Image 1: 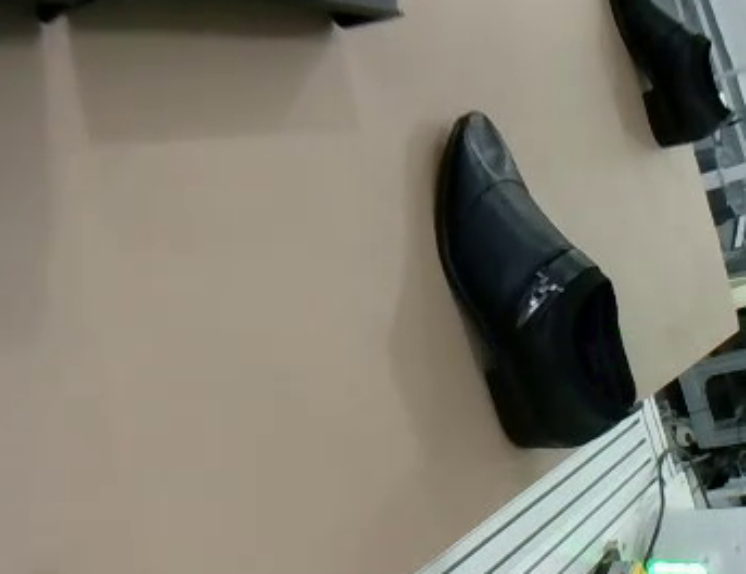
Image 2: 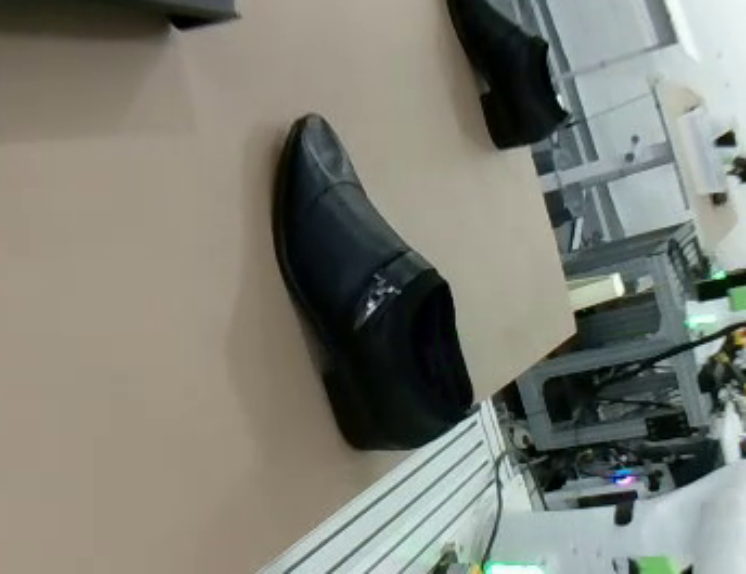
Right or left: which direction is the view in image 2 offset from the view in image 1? right
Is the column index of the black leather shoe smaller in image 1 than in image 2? no
